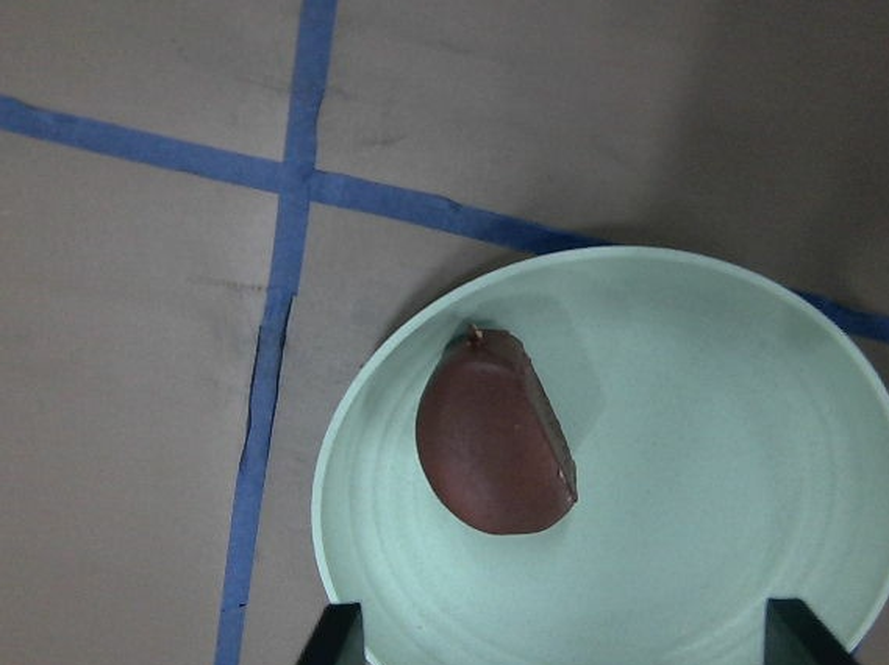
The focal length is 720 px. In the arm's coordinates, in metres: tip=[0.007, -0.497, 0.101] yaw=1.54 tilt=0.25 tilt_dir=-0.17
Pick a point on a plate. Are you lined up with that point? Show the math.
Plate: at (735, 455)
Where the gripper would land: (551, 480)
Offset right in the image ≈ 0.066 m
Offset up in the image ≈ -0.009 m (as if seen from straight overhead; perspective puts the point's pixel above the landing spot)
Image right, in the arm's axes = (cos(yaw), sin(yaw)) = (cos(1.54), sin(1.54)) = (0.031, 1.000)
Image up, in the arm's axes = (-sin(yaw), cos(yaw)) = (-1.000, 0.031)
Move = offset right · image right + offset up · image up = 0.066 · (0.031, 1.000) + (-0.009) · (-1.000, 0.031) = (0.011, 0.066) m
New position = tip + move = (0.007, -0.497) + (0.011, 0.066) = (0.018, -0.431) m
Distance to move = √(0.011² + 0.066²) = 0.067 m
Lined up (within 0.02 m)? 0.067 ≥ 0.02, so no
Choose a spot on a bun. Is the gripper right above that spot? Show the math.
Bun: at (492, 451)
Where the gripper would land: (551, 480)
Offset right in the image ≈ -0.017 m
Offset up in the image ≈ 0.010 m
Image right, in the arm's axes = (cos(yaw), sin(yaw)) = (cos(1.54), sin(1.54)) = (0.031, 1.000)
Image up, in the arm's axes = (-sin(yaw), cos(yaw)) = (-1.000, 0.031)
Move = offset right · image right + offset up · image up = -0.017 · (0.031, 1.000) + 0.010 · (-1.000, 0.031) = (-0.011, -0.017) m
New position = tip + move = (0.007, -0.497) + (-0.011, -0.017) = (-0.004, -0.514) m
Distance to move = √((-0.011)² + (-0.017)²) = 0.02025 m
Lined up (within 0.02 m)? 0.02025 ≥ 0.02, so no
